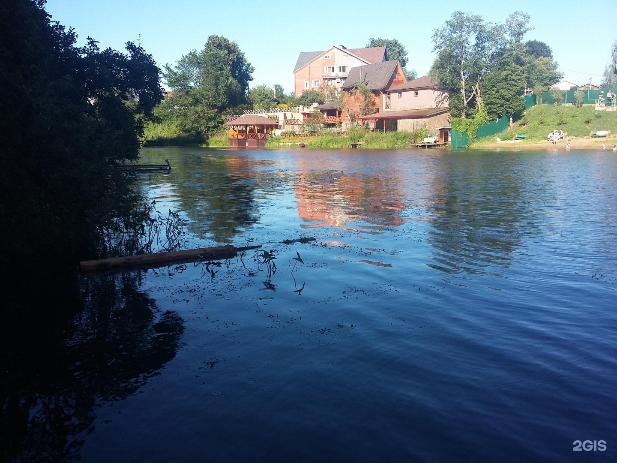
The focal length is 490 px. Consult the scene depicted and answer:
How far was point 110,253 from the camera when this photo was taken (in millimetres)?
11969

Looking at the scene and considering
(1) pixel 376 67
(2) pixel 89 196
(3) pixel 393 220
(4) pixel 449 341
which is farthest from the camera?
(1) pixel 376 67

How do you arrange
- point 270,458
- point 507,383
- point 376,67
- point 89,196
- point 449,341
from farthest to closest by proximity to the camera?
point 376,67 > point 89,196 > point 449,341 > point 507,383 > point 270,458

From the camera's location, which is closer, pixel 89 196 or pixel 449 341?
pixel 449 341

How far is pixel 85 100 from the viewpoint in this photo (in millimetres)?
14055

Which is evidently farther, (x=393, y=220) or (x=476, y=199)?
(x=476, y=199)

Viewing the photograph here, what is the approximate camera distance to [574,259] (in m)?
11.3

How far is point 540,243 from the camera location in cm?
1290

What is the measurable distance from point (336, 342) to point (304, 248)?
5822 millimetres

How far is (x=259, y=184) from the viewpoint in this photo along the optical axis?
28.5 metres

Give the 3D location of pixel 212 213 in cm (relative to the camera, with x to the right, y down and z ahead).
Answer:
(-353, -66, 1809)

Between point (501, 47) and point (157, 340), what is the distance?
67.4 m

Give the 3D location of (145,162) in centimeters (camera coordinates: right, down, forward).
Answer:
(-1459, -617, 4403)

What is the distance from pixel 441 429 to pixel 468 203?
52.7ft

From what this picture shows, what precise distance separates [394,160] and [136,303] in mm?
36733

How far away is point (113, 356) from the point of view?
6.76m

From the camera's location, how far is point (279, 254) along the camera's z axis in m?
12.1

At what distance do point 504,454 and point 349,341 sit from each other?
9.17 ft

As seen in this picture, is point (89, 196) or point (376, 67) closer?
point (89, 196)

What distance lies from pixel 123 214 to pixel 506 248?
374 inches

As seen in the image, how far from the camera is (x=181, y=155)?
57.8 metres

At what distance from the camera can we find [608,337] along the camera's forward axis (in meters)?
7.17

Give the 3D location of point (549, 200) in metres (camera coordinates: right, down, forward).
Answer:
(10.07, -1.30, 20.47)
